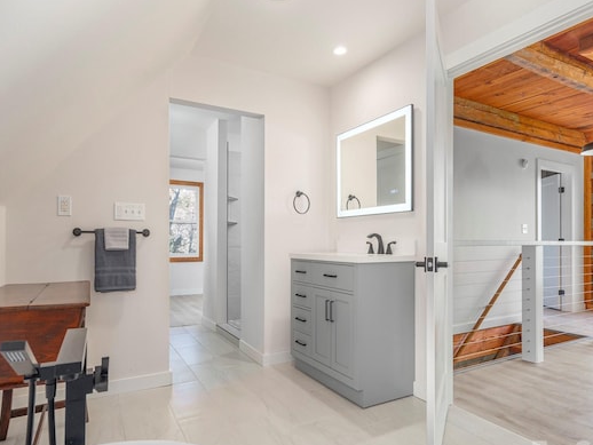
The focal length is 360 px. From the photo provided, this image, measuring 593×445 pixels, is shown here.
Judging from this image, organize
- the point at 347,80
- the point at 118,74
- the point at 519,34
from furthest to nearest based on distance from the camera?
the point at 347,80
the point at 519,34
the point at 118,74

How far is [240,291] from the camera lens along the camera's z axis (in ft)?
12.9

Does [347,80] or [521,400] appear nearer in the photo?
[521,400]

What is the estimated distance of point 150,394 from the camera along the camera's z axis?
7.92ft

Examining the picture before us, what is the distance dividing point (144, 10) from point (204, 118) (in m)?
3.33

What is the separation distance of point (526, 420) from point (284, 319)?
1.84 meters

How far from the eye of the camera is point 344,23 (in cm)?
250

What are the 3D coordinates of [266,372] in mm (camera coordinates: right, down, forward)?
(-251, 1228, 2892)

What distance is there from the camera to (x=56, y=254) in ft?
7.52

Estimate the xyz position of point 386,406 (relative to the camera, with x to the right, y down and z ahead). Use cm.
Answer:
(58, 120, 232)

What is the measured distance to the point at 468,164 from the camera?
4146 mm

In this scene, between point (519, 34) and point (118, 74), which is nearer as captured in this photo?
point (118, 74)

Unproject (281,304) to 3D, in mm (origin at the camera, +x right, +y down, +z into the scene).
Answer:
(-142, 743, 3202)

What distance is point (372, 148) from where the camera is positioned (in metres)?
3.03

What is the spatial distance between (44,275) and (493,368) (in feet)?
11.8

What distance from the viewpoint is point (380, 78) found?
296 centimetres

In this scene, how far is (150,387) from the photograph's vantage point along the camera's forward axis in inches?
98.6

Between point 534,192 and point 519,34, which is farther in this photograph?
point 534,192

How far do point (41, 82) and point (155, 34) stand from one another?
0.70m

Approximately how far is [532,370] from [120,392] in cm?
333

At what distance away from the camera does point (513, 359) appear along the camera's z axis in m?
3.44

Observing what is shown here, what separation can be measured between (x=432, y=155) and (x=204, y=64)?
2.12 m

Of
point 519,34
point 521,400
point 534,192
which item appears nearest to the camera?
point 519,34
